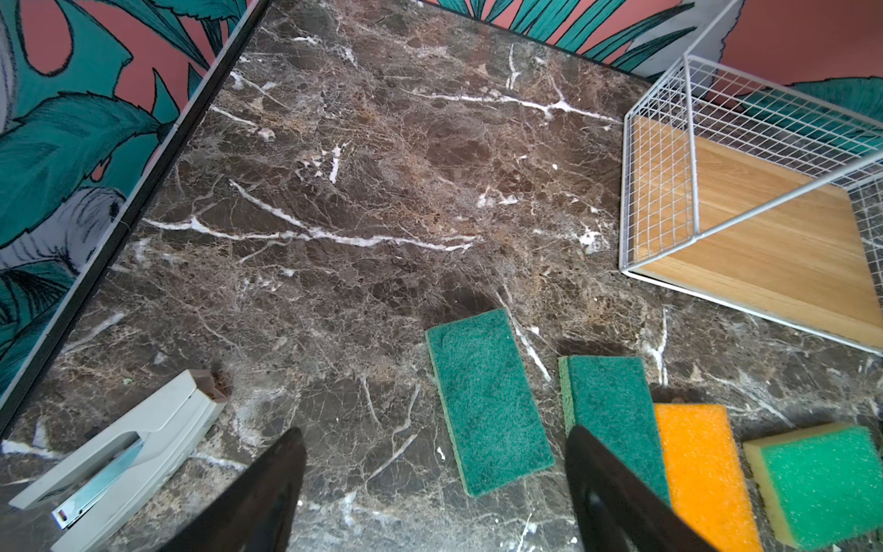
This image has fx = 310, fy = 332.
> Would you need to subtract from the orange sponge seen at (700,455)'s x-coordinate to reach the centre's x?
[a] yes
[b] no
a
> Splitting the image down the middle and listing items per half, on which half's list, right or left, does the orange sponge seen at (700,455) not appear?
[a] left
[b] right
a
